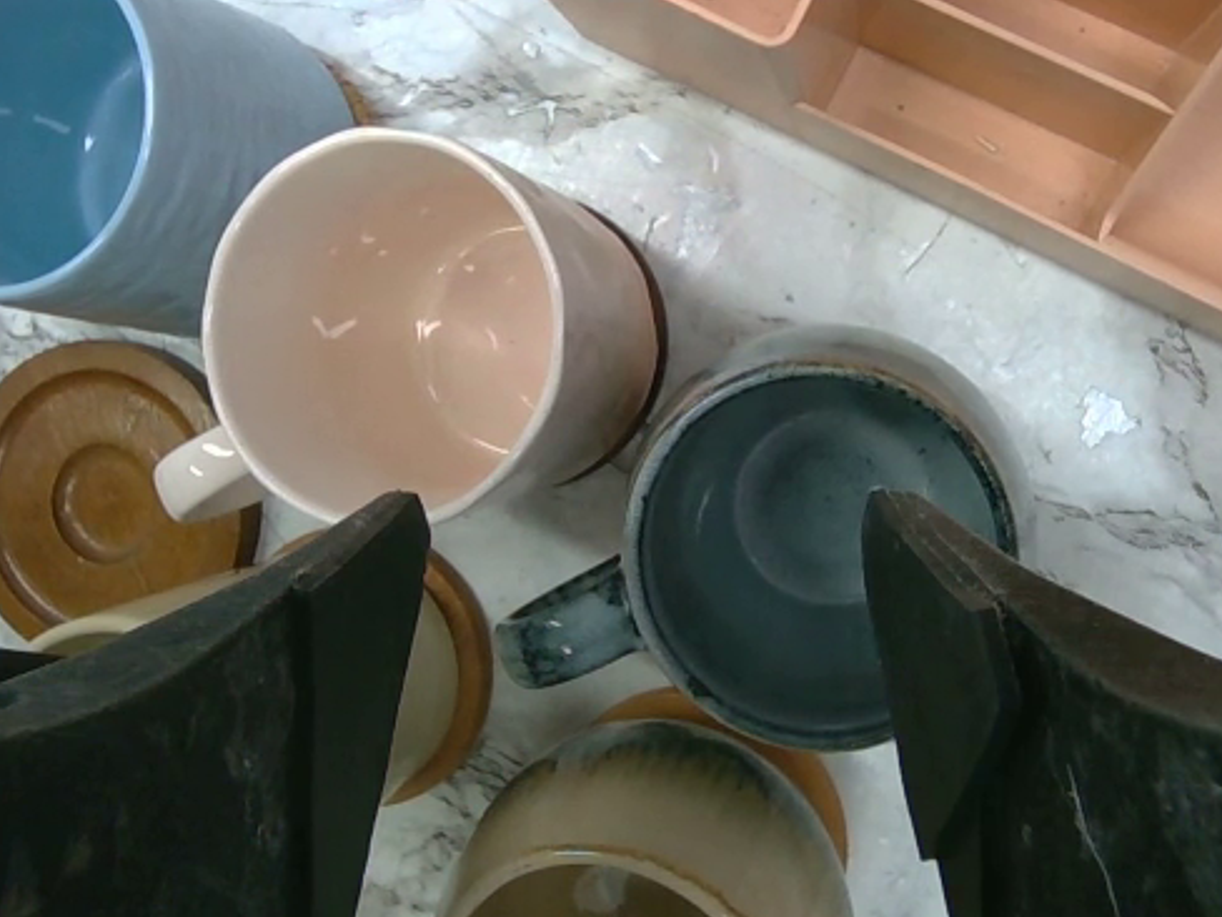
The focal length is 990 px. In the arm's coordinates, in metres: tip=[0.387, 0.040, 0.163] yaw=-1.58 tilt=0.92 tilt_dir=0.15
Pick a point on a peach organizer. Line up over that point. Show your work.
Peach organizer: pixel (1103, 126)
Spot straight below the gripper: (731, 469)
Offset right in the picture ~ 0.090 m
Offset up in the picture ~ 0.084 m
Picture right, in the arm's axes = (cos(yaw), sin(yaw)) = (cos(-1.58), sin(-1.58)) = (-0.009, -1.000)
Picture up, in the arm's axes = (-sin(yaw), cos(yaw)) = (1.000, -0.009)
Move = offset right * picture right + offset up * picture up = 0.090 * (-0.009, -1.000) + 0.084 * (1.000, -0.009) = (0.083, -0.091) m
Target = tip + move = (0.387, 0.040) + (0.083, -0.091) = (0.470, -0.051) m
Length of the move = sqrt(0.083**2 + (-0.091)**2) = 0.123 m
Lined up before the move (within 0.02 m)? 0.123 >= 0.02, so no
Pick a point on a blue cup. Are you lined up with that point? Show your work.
Blue cup: pixel (86, 113)
Spot straight below the gripper: (731, 469)
Offset right in the picture ~ -0.209 m
Offset up in the picture ~ 0.108 m
Picture right, in the arm's axes = (cos(yaw), sin(yaw)) = (cos(-1.58), sin(-1.58)) = (-0.009, -1.000)
Picture up, in the arm's axes = (-sin(yaw), cos(yaw)) = (1.000, -0.009)
Move = offset right * picture right + offset up * picture up = -0.209 * (-0.009, -1.000) + 0.108 * (1.000, -0.009) = (0.110, 0.208) m
Target = tip + move = (0.387, 0.040) + (0.110, 0.208) = (0.497, 0.248) m
Length of the move = sqrt(0.110**2 + 0.208**2) = 0.235 m
Lined up (within 0.02 m)? 0.235 >= 0.02, so no
